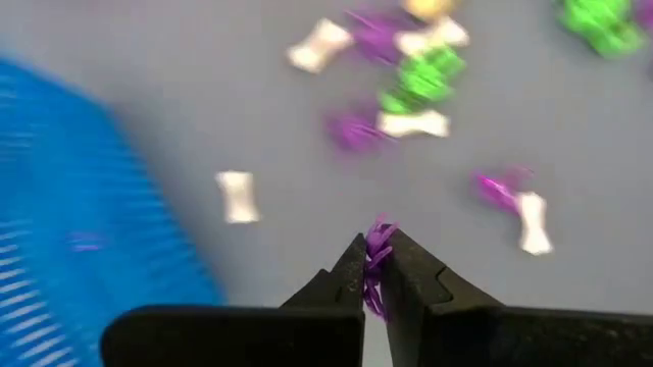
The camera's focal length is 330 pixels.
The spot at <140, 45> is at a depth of 16.7 centimetres.
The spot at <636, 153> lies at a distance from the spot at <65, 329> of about 28.7 centimetres.
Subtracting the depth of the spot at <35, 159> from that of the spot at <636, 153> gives -4.0 centimetres.
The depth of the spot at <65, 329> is 17.6 centimetres.
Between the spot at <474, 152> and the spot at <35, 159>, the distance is 22.3 centimetres.
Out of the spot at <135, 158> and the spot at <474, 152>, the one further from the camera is the spot at <135, 158>.
